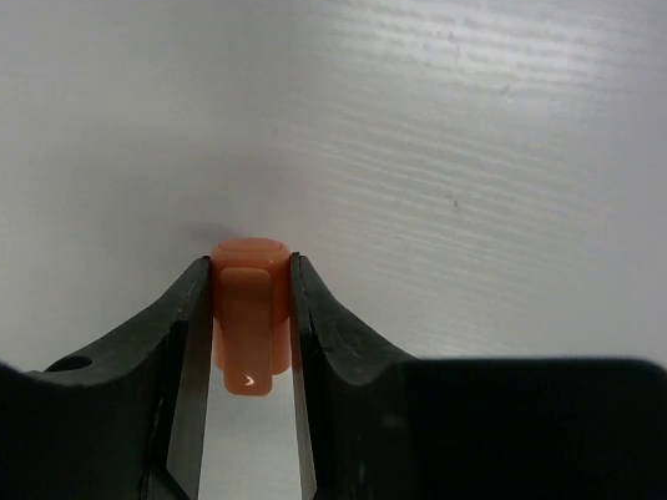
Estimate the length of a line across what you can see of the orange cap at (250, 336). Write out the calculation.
Real span ≈ 4.7 cm
Endpoints: (250, 238), (250, 394)
Span in the image = 394 − 238 = 156 px
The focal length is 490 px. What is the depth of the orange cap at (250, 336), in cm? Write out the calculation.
Distance from the camera = focal length × real span ÷ span in the image = 490 × 4.7 ÷ 156 = 14.8 cm
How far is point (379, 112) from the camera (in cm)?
17.6
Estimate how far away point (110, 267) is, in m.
0.195
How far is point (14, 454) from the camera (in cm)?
3.9
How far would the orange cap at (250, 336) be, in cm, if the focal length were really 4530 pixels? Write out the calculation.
Distance from the camera = focal length × real span ÷ span in the image = 4530 × 4.7 ÷ 156 = 136.5 cm
